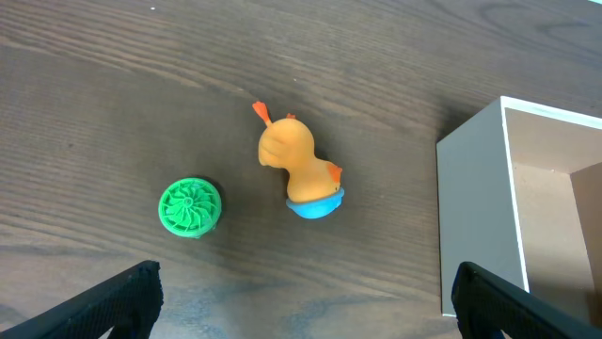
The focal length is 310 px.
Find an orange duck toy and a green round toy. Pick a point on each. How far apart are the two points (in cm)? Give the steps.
Orange duck toy: pixel (314, 189), depth ≈ 26.6 cm
Green round toy: pixel (191, 201), depth ≈ 26.0 cm
Gap across the image ≈ 10.6 cm
Depth gap = 26.6 − 26.0 = 0.6 cm
Total distance = √(gap across the image² + depth gap²) = √(10.6² + 0.6²) = 10.6 cm
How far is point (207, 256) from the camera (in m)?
0.27
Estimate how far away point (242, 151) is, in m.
0.32
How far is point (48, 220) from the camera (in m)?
0.26
